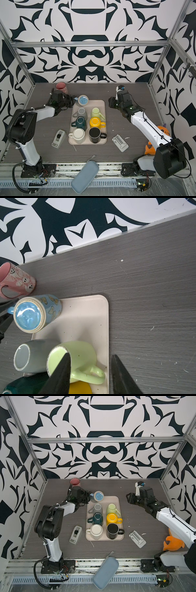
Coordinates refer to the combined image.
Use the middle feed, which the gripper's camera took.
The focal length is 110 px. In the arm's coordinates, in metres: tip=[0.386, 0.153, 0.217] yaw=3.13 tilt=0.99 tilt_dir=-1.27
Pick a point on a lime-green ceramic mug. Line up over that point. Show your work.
Lime-green ceramic mug: pixel (82, 356)
Going straight down, the gripper lands at: (128, 356)
Error right in the picture ≈ -0.084 m
Error up in the picture ≈ 0.001 m
Picture right, in the arm's axes = (cos(yaw), sin(yaw)) = (cos(3.13), sin(3.13)) = (-1.000, 0.012)
Picture up, in the arm's axes = (-sin(yaw), cos(yaw)) = (-0.012, -1.000)
Move = error right × picture right + error up × picture up = -0.084 × (-1.000, 0.012) + 0.001 × (-0.012, -1.000) = (0.084, -0.002) m
Goal = tip + move = (0.386, 0.153) + (0.084, -0.002) = (0.470, 0.151) m
Distance to move = √(0.084² + (-0.002)²) = 0.084 m
Lined up already (within 0.02 m)? 0.084 ≥ 0.02, so no
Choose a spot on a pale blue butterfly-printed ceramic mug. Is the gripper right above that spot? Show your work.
Pale blue butterfly-printed ceramic mug: pixel (29, 313)
Going straight down, the gripper lands at: (128, 356)
Error right in the picture ≈ -0.204 m
Error up in the picture ≈ 0.086 m
Picture right, in the arm's axes = (cos(yaw), sin(yaw)) = (cos(3.13), sin(3.13)) = (-1.000, 0.012)
Picture up, in the arm's axes = (-sin(yaw), cos(yaw)) = (-0.012, -1.000)
Move = error right × picture right + error up × picture up = -0.204 × (-1.000, 0.012) + 0.086 × (-0.012, -1.000) = (0.203, -0.088) m
Goal = tip + move = (0.386, 0.153) + (0.203, -0.088) = (0.589, 0.065) m
Distance to move = √(0.203² + (-0.088)²) = 0.221 m
Lined up (within 0.02 m)? 0.221 ≥ 0.02, so no
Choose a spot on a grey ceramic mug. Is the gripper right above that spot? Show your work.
Grey ceramic mug: pixel (33, 356)
Going straight down, the gripper lands at: (128, 356)
Error right in the picture ≈ -0.196 m
Error up in the picture ≈ 0.000 m
Picture right, in the arm's axes = (cos(yaw), sin(yaw)) = (cos(3.13), sin(3.13)) = (-1.000, 0.012)
Picture up, in the arm's axes = (-sin(yaw), cos(yaw)) = (-0.012, -1.000)
Move = error right × picture right + error up × picture up = -0.196 × (-1.000, 0.012) + 0.000 × (-0.012, -1.000) = (0.196, -0.002) m
Goal = tip + move = (0.386, 0.153) + (0.196, -0.002) = (0.582, 0.151) m
Distance to move = √(0.196² + (-0.002)²) = 0.196 m
Lined up (within 0.02 m)? 0.196 ≥ 0.02, so no
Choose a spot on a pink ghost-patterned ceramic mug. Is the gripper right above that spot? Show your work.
Pink ghost-patterned ceramic mug: pixel (15, 279)
Going straight down, the gripper lands at: (128, 356)
Error right in the picture ≈ -0.359 m
Error up in the picture ≈ 0.235 m
Picture right, in the arm's axes = (cos(yaw), sin(yaw)) = (cos(3.13), sin(3.13)) = (-1.000, 0.012)
Picture up, in the arm's axes = (-sin(yaw), cos(yaw)) = (-0.012, -1.000)
Move = error right × picture right + error up × picture up = -0.359 × (-1.000, 0.012) + 0.235 × (-0.012, -1.000) = (0.356, -0.239) m
Goal = tip + move = (0.386, 0.153) + (0.356, -0.239) = (0.742, -0.086) m
Distance to move = √(0.356² + (-0.239)²) = 0.429 m
Lined up (within 0.02 m)? 0.429 ≥ 0.02, so no
